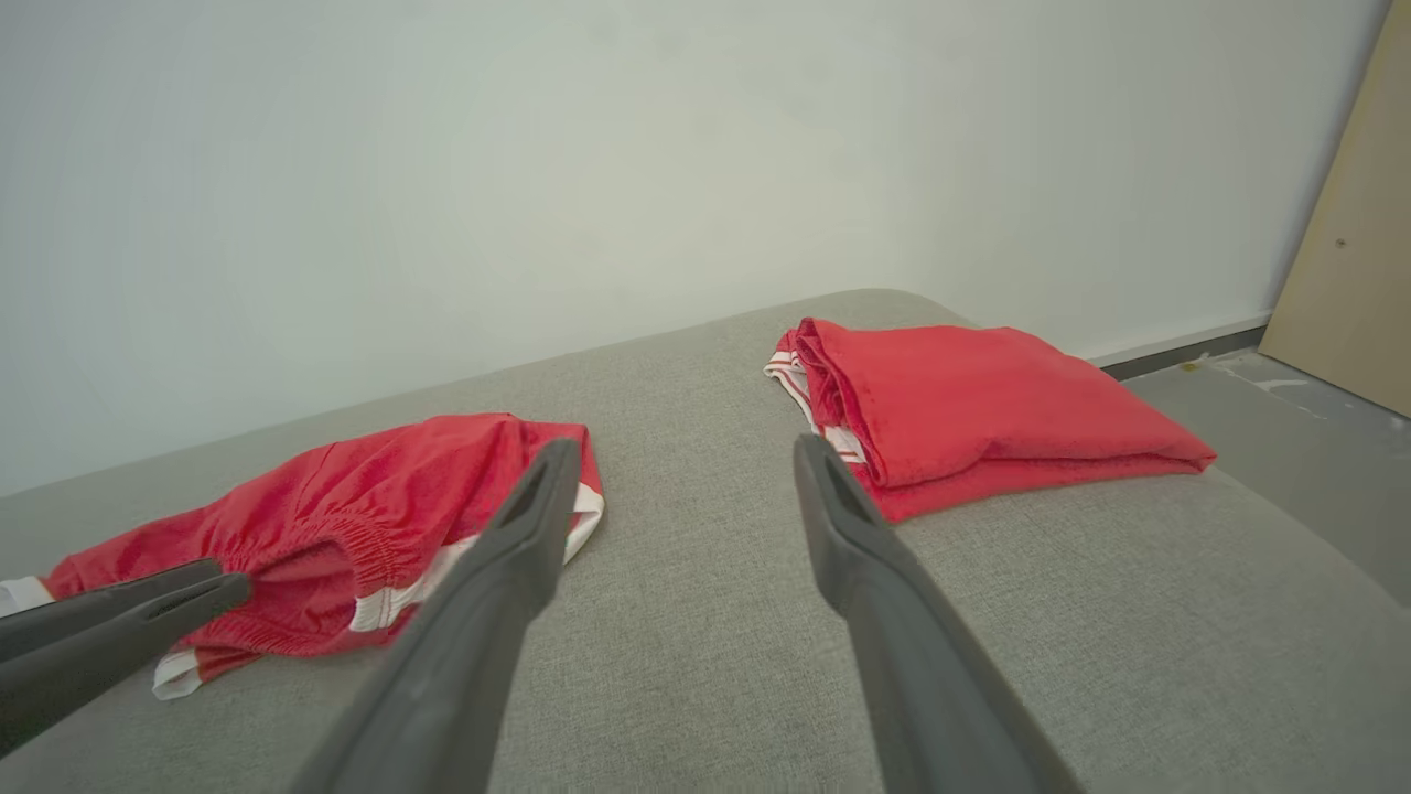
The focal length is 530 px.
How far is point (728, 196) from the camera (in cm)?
63.8
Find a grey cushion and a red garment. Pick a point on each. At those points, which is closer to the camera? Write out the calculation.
Grey cushion: pixel (1197, 643), depth ~ 21.0 cm
Red garment: pixel (962, 415), depth ~ 28.7 cm
Comparison: 21.0 < 28.7
Closer to the camera: grey cushion
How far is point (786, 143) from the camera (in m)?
0.62
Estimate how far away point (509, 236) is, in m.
0.61
